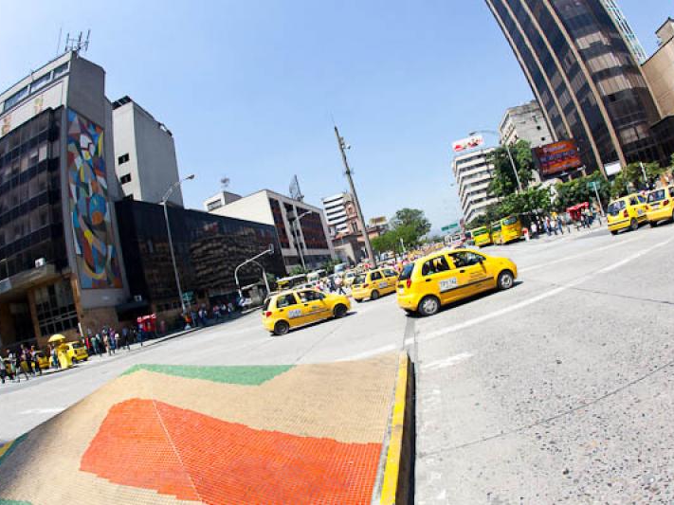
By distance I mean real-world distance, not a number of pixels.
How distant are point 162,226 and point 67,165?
1172 centimetres

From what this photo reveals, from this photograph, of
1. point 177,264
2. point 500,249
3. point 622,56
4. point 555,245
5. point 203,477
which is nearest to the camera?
point 203,477

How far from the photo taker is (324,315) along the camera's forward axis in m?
15.9

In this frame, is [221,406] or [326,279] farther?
[326,279]

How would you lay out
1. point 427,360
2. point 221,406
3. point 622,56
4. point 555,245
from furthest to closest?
point 622,56 > point 555,245 > point 427,360 > point 221,406

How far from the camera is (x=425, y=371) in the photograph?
579 cm

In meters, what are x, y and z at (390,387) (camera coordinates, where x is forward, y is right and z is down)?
(4.99, 0.72, 1.83)

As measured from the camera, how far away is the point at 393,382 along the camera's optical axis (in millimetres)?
5161

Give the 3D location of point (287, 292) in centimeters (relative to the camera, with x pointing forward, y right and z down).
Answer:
(1627, -212, 174)

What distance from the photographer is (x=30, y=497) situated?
2876 millimetres

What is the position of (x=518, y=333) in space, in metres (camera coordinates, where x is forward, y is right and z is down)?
(6.44, 3.19, 1.42)

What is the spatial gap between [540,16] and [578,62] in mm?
11627

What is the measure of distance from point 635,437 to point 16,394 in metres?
20.0

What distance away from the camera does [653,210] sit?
58.7 ft

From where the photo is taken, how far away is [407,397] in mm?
4600

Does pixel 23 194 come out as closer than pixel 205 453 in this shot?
No

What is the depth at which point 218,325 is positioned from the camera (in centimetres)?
3266

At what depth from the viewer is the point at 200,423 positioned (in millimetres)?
3446

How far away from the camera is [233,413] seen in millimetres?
3824

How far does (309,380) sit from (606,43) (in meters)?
73.0

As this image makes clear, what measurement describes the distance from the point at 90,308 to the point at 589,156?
70105mm

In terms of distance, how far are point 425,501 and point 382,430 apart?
0.99 metres

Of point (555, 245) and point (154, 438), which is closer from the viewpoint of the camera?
point (154, 438)
